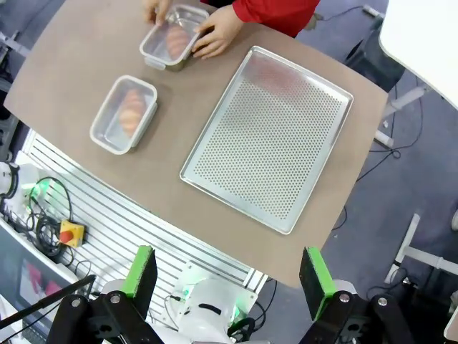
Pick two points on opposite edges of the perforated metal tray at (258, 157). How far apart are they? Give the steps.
True size ≈ 30.7 cm
Opposite edges: (215, 109), (323, 167)
Size in pixels = √((323 − 215)² + (167 − 109)²) = 123 px
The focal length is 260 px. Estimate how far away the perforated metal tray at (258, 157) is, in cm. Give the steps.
Depth = focal length × true size ÷ size in pixels = 260 × 30.7 ÷ 123 = 64.9 cm
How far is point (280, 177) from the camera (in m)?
0.63
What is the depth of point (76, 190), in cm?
79.6
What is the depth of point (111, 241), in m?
0.78
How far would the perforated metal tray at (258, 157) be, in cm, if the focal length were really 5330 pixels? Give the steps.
Depth = focal length × true size ÷ size in pixels = 5330 × 30.7 ÷ 123 = 1330.3 cm
